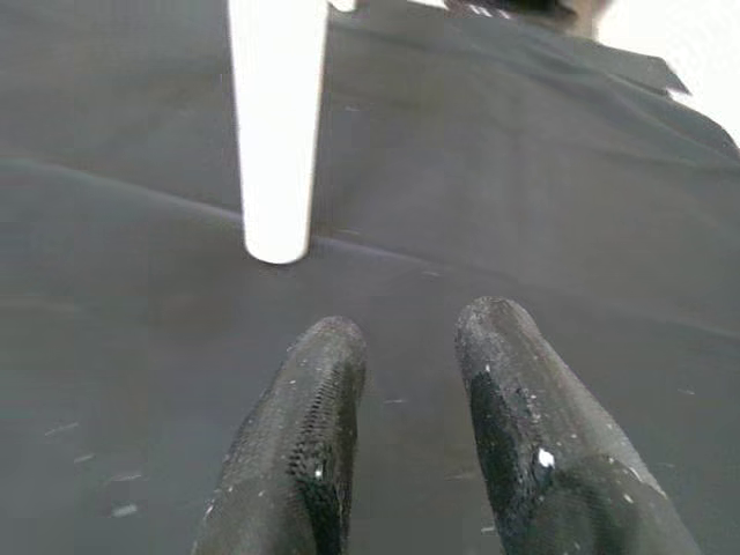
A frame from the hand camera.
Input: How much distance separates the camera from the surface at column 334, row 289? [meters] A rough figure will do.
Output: 0.23
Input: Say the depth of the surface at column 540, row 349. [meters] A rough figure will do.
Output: 0.07
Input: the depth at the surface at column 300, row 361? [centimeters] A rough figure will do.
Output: 8
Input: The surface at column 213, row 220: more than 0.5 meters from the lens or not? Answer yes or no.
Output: No
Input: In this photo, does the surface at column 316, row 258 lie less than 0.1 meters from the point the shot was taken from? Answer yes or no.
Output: No
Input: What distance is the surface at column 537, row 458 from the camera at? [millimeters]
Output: 61
